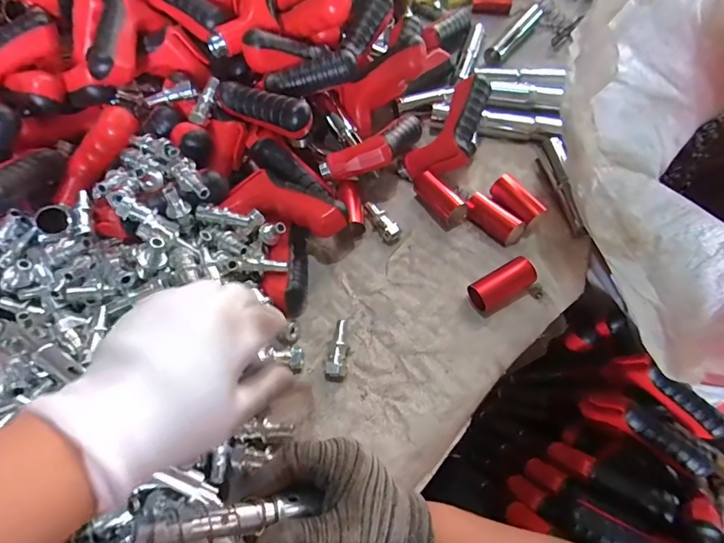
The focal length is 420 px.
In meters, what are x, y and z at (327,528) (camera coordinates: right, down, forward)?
(-0.022, 0.161, 0.260)

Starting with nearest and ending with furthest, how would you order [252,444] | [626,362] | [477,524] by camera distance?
[477,524] → [252,444] → [626,362]

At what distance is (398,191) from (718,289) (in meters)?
0.311

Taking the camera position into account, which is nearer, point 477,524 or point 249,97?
point 477,524

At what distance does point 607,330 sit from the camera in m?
0.569

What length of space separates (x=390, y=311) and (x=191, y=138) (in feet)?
0.894

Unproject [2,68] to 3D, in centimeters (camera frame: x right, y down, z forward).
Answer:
(-38.7, -21.8, 44.7)

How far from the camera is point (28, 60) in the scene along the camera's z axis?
457 millimetres

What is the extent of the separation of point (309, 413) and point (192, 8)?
454mm

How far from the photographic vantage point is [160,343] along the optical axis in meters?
0.214

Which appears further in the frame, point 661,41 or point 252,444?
point 661,41

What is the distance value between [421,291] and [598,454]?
0.338 meters

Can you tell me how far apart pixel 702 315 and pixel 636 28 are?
30.2 cm

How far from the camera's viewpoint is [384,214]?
457mm

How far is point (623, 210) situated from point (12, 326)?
0.530 meters

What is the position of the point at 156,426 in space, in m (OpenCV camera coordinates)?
(-0.097, 0.073, 0.196)

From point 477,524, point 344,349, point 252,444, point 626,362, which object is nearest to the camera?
point 477,524

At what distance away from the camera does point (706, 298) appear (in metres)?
0.354

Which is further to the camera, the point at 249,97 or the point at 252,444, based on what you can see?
the point at 249,97

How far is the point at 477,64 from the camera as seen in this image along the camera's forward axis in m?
0.610

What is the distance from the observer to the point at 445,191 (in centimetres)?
44.9

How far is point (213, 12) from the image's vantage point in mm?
469

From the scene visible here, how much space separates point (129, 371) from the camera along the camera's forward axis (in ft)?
0.670
